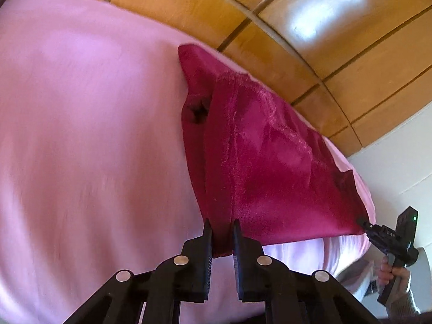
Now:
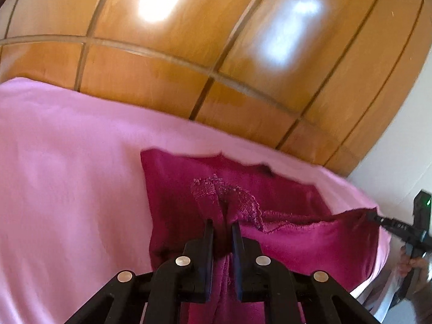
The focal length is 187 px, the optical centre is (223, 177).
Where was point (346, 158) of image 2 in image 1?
[351, 139]
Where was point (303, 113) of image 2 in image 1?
[325, 80]
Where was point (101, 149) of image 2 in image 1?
[132, 44]
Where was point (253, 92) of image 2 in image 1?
[285, 44]
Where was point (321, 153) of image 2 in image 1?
[329, 126]
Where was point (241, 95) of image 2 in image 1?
[273, 43]
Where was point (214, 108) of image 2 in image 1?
[243, 48]
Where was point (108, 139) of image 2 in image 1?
[139, 39]
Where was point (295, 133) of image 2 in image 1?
[313, 97]
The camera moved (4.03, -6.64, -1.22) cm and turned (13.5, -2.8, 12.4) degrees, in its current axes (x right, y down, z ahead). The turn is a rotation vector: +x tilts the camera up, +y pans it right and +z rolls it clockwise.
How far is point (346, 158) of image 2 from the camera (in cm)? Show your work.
In image 1: (351, 139)
Lens distortion: too large to triangulate
Depth ~ 97.8 cm
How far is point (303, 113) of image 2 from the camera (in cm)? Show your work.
In image 1: (325, 80)
Lens distortion: too large to triangulate
Depth ~ 66.4 cm
